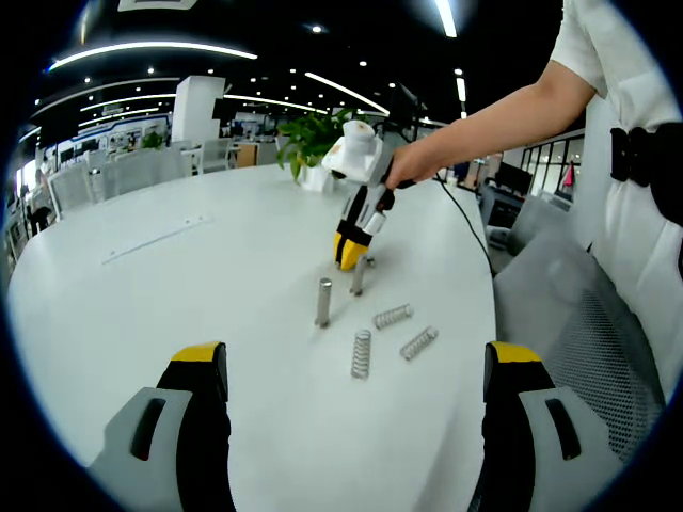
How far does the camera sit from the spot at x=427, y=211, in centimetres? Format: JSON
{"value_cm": 75.5}

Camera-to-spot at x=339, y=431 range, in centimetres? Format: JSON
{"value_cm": 13.3}

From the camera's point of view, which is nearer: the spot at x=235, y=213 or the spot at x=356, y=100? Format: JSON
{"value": "spot at x=235, y=213"}

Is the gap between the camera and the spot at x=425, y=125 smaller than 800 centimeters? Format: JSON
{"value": true}

